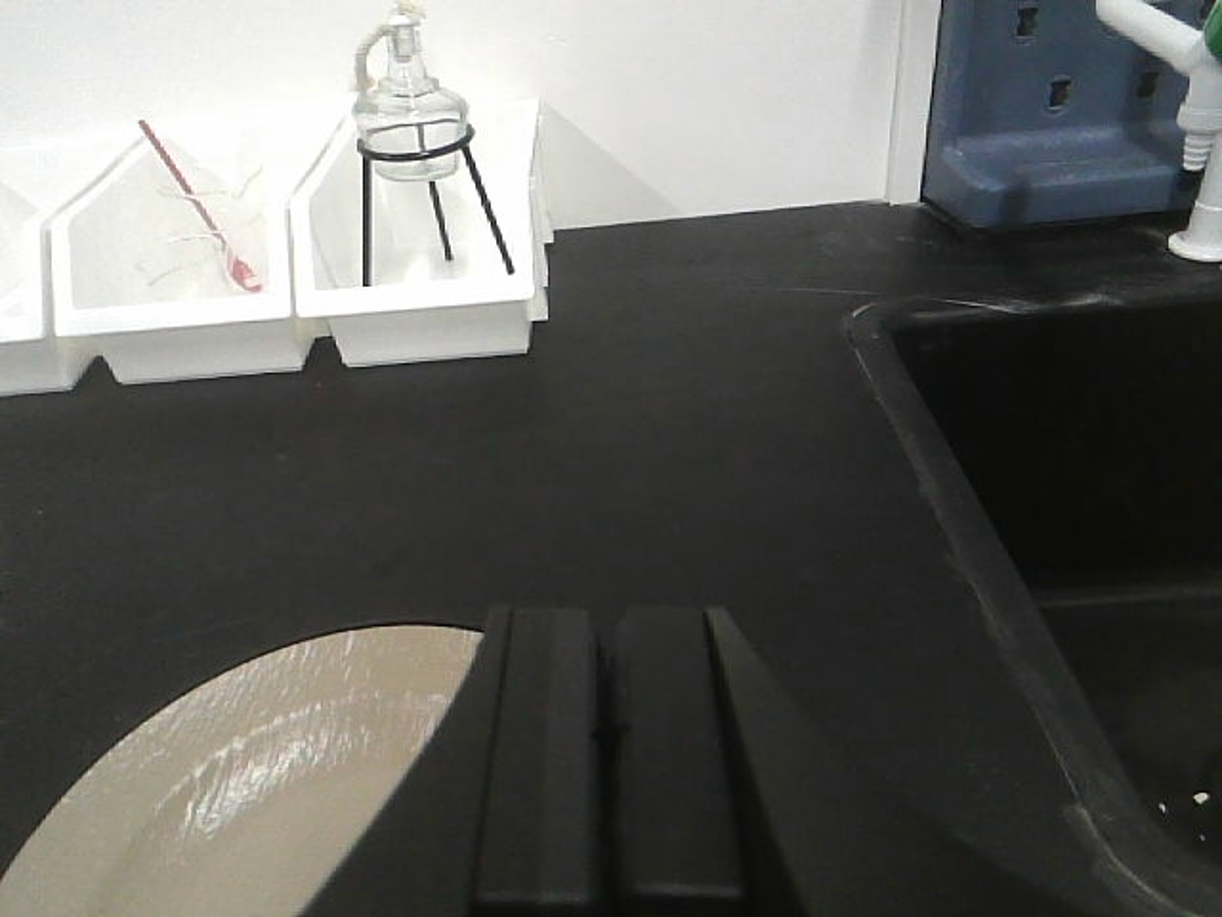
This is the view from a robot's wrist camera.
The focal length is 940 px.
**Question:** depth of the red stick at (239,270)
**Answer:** 74 cm

